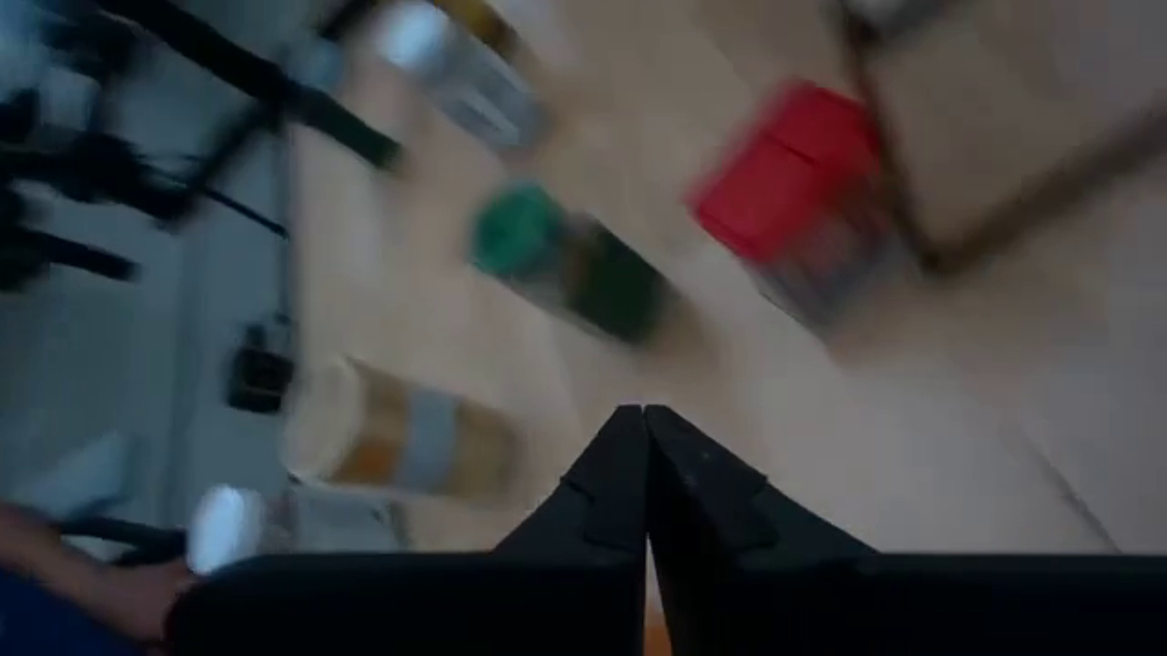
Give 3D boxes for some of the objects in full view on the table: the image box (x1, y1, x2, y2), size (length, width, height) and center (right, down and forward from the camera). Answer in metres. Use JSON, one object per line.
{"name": "red-lidded container", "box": [689, 82, 893, 326], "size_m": [0.066, 0.044, 0.082], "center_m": [0.093, -0.042, 0.239]}
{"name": "green-capped spice jar", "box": [472, 182, 664, 343], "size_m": [0.044, 0.036, 0.107], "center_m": [0.001, -0.023, 0.284]}

